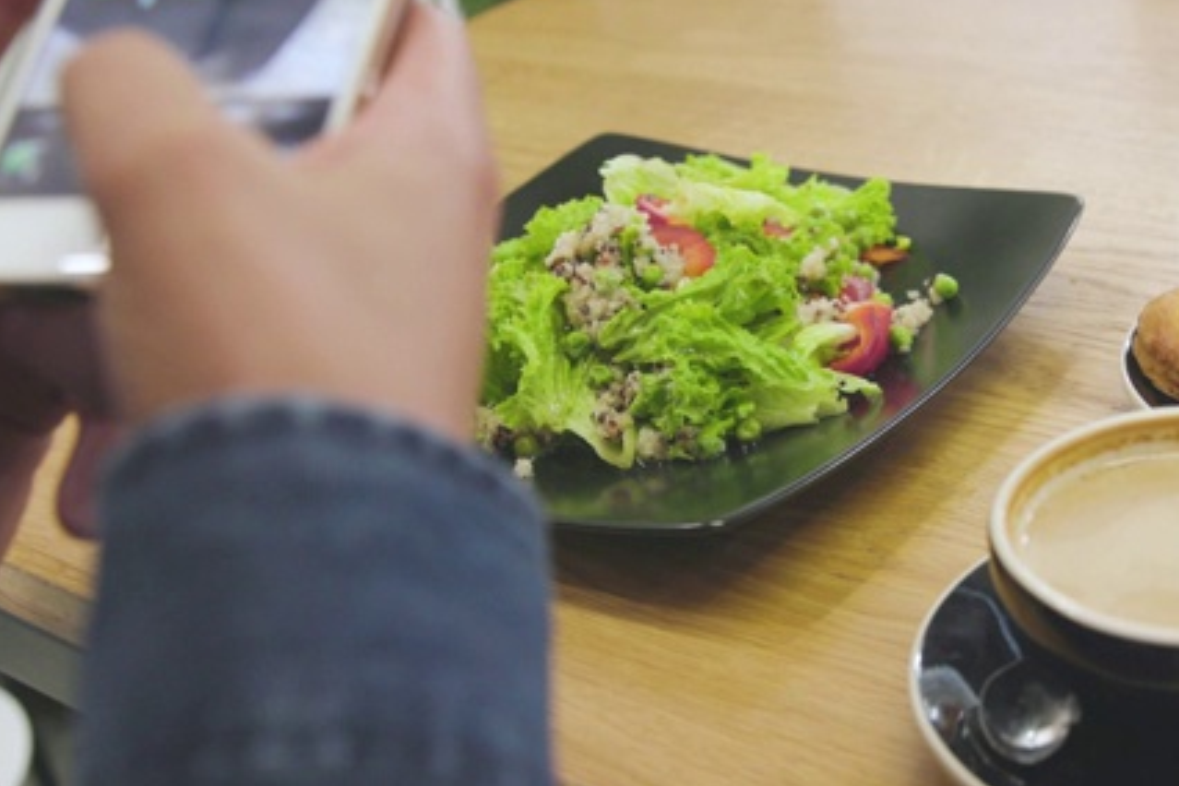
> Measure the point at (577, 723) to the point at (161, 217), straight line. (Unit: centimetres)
Somewhere around 22.6 cm.
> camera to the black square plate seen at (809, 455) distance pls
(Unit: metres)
It's roughly 0.736 m from the lens.
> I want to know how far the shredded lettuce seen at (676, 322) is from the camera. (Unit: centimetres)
77.3 cm.
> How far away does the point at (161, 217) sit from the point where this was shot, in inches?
Looks like 19.3 in.
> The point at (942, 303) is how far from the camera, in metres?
Looks like 0.830 m.
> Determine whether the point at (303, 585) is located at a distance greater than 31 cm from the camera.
Yes
